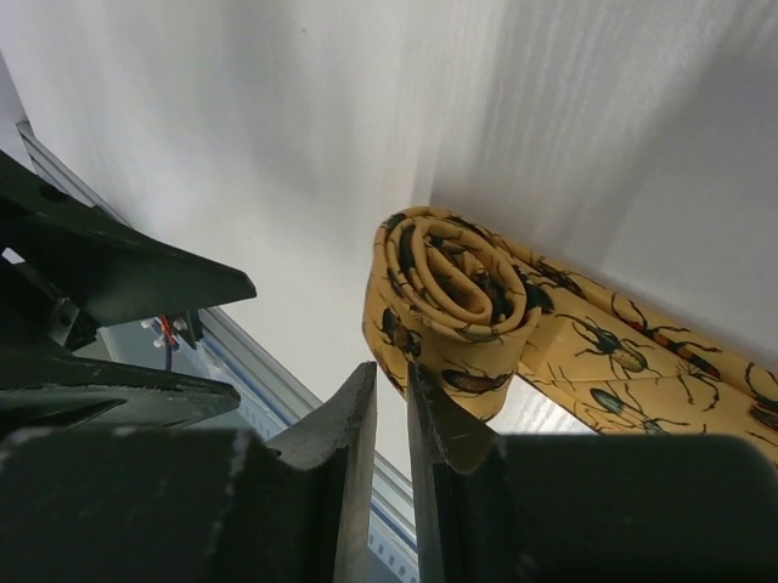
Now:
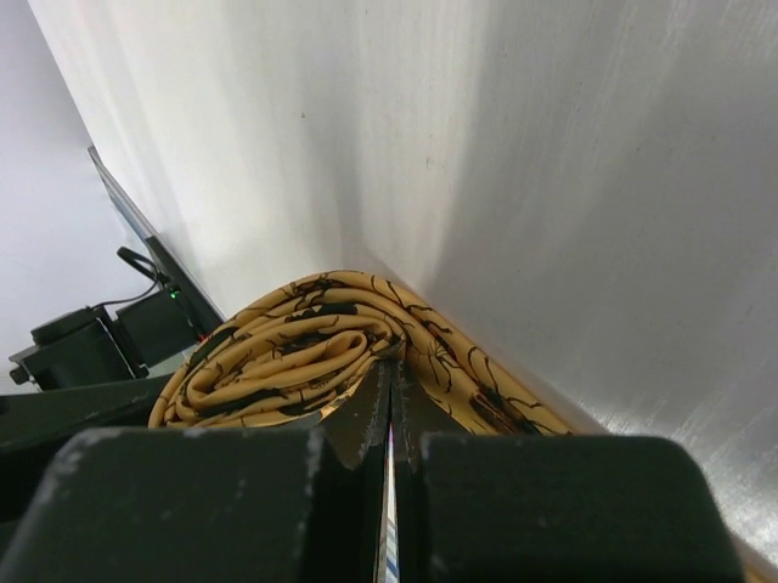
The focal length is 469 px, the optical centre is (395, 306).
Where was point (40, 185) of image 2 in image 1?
out of view
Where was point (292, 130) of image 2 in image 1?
[292, 46]
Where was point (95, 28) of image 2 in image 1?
out of view
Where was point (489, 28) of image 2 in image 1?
out of view
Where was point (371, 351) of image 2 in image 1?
moved
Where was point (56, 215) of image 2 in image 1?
out of view
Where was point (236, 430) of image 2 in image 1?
on the gripper
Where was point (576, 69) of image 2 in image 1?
out of view
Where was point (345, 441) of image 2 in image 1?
on the gripper
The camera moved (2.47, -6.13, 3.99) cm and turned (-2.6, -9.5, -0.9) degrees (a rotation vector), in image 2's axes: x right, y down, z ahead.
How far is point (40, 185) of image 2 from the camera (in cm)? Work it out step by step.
Match in image 1: out of view, so can't triangulate
Depth by eye: about 57.0 cm
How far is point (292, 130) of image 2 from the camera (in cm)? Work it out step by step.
Match in image 1: (292, 46)
Lens distortion: small
Without the rotation = (292, 46) rotated by (2.6, 9.5, 0.9) degrees = (374, 23)
Shift in y = 23 - 130 = -107 px
Pixels from centre = 23 - 306 = -283 px
Depth = (focal length * move down - pixels from centre * move ahead) / shift = (469 * (-6.13) - (-283) * 3.99) / (-107) = (-2874.97 - (-1129.17)) / (-107) = -1745.8 / (-107) = 16.3 cm
